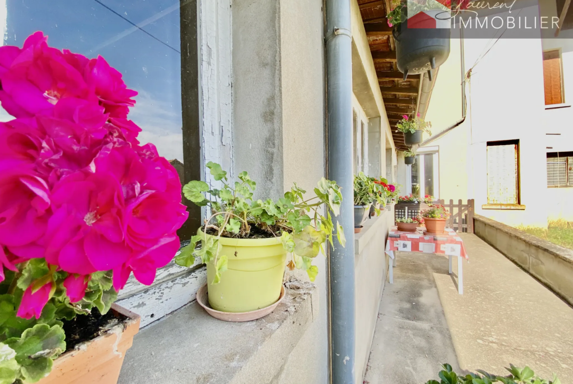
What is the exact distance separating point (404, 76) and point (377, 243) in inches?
71.1

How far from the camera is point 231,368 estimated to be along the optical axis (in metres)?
0.52

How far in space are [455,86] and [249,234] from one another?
34.4 feet

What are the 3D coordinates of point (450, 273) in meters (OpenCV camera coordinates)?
(2.68, 1.34, 4.36)

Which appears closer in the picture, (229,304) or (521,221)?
(229,304)

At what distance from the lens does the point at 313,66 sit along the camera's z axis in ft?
3.92

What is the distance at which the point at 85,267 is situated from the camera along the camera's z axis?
0.88ft

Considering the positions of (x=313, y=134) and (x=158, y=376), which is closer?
(x=158, y=376)

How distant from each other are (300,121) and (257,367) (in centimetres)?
81

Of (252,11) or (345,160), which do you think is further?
(345,160)

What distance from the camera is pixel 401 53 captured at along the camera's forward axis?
6.38 feet

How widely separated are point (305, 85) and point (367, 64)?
1828 mm

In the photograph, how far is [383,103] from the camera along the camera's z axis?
4.84 m

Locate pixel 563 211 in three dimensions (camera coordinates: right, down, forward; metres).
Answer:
(8.05, 0.56, 7.75)

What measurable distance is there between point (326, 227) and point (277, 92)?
470mm

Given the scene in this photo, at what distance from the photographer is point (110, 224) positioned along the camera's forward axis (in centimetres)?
27

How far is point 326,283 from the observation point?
1276mm

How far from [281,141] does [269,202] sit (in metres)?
0.26

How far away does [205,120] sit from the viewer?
2.77 feet

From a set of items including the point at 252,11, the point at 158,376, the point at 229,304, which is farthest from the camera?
the point at 252,11

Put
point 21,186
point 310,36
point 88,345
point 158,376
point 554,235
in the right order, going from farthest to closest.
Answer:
point 554,235, point 310,36, point 158,376, point 88,345, point 21,186

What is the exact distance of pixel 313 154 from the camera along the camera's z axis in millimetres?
1183

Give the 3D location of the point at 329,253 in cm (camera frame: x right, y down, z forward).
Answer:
(21, 30, 128)
